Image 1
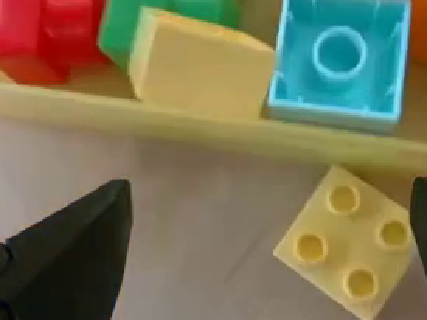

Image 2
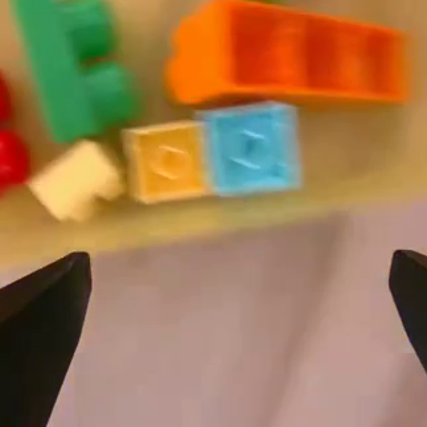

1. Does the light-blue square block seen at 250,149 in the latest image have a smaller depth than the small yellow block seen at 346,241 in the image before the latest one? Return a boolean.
false
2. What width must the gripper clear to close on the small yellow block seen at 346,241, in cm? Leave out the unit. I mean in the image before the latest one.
3.2
